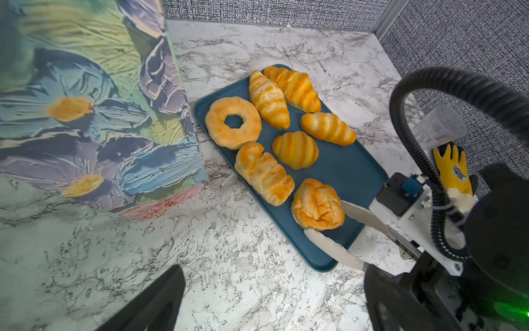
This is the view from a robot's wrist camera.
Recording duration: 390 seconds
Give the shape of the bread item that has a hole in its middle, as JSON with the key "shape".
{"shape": "ring"}
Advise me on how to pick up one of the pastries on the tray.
Grip it gently around its sides and lift it slowly so that it isn't squashed.
move needed by the fingertips to reach the floral paper bag at (85, 100), gripper frame
Roughly is fine.
left: 11 cm; up: 7 cm; forward: 5 cm
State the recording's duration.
The recording's duration is 390 seconds.
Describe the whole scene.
Several bread rolls and pastries sit on a dark blue tray on a white marble-patterned surface. A floral-patterned item with blue and purple blooms is at the upper left, and a robotic arm with pale gripper fingers reaches in from the right. Grey woven-textured material is visible in the background, with a yellow and black glove at the right.
